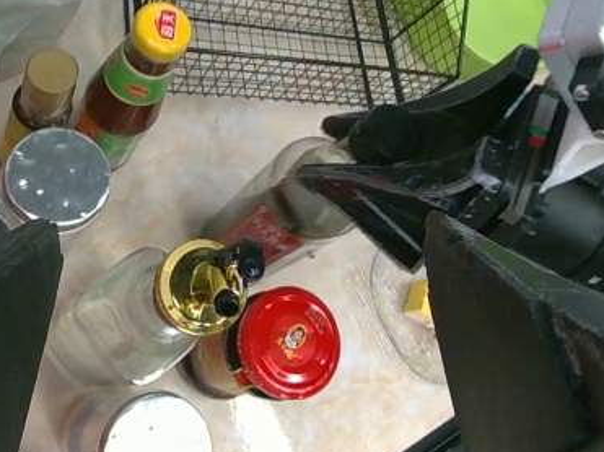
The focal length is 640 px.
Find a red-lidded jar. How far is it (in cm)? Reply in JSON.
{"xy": [282, 352], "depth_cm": 37.2}
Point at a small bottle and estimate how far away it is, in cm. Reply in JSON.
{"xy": [126, 91], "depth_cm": 39.0}
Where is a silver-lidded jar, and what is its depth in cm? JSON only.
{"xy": [57, 169], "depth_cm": 34.5}
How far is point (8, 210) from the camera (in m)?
0.327
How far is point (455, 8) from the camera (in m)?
0.590
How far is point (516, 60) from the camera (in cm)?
28.1
